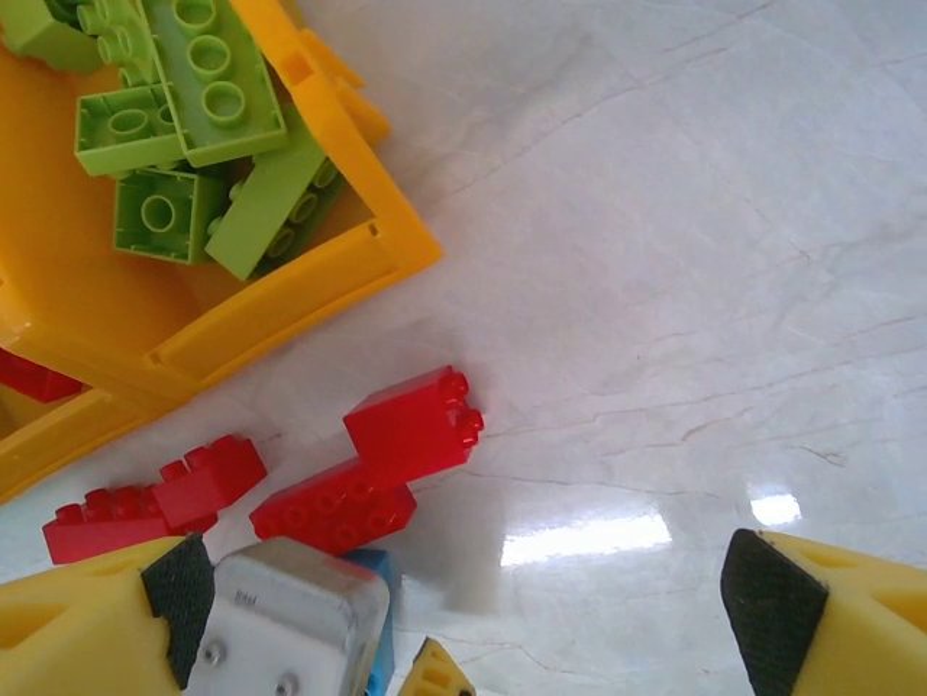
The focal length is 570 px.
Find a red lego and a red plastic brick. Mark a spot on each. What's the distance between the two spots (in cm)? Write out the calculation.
Red lego: at (416, 428), depth ≈ 20.7 cm
Red plastic brick: at (336, 514), depth ≈ 23.2 cm
Gap in the image plane ≈ 5.2 cm
Depth gap = 23.2 − 20.7 = 2.5 cm
Straight-line distance = √(gap in the image plane² + depth gap²) = √(5.2² + 2.5²) = 5.8 cm
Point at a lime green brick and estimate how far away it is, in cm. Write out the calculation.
Location: (165, 209)
Edges: (116, 208), (209, 221)
Size in the image = √((209 − 116)² + (221 − 208)²) = 94 px
True size ≈ 3.4 cm
Distance = focal length × true size / size in the image = 570 × 3.4 / 94 = 20.6 cm
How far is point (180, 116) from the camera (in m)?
0.18
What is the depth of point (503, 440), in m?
0.23
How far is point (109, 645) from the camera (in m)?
0.07
